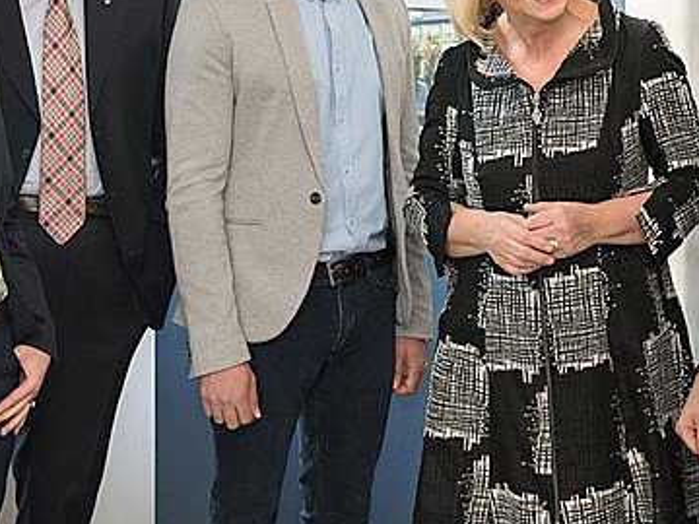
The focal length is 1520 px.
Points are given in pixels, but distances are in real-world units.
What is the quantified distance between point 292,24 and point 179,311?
23.7 inches

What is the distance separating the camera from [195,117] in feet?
9.52

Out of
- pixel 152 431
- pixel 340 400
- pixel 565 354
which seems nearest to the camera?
pixel 565 354

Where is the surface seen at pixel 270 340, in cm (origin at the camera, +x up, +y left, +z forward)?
(-15, 15, 293)

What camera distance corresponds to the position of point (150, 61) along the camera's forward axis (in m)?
3.04

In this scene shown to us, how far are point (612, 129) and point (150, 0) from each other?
3.34 feet

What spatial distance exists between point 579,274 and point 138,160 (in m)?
0.93

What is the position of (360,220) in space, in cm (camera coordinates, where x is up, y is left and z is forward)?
(8, -2, 298)

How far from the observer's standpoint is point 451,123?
8.91 feet

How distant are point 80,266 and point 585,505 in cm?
108

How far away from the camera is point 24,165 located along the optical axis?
9.55ft

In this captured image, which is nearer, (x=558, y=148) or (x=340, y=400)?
(x=558, y=148)

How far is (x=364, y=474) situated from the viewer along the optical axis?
313 cm

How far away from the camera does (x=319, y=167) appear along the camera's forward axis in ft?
9.60

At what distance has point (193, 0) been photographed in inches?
117

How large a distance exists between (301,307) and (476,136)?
52 cm

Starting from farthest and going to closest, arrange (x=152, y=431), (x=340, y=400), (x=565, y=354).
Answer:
(x=152, y=431), (x=340, y=400), (x=565, y=354)

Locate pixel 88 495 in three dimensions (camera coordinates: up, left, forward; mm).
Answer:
(-474, 528, 3130)

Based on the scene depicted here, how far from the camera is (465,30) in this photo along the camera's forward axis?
270cm

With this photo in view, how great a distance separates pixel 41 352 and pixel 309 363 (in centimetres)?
54

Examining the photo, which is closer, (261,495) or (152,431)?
(261,495)

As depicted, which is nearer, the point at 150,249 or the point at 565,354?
the point at 565,354

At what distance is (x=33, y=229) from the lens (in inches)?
116
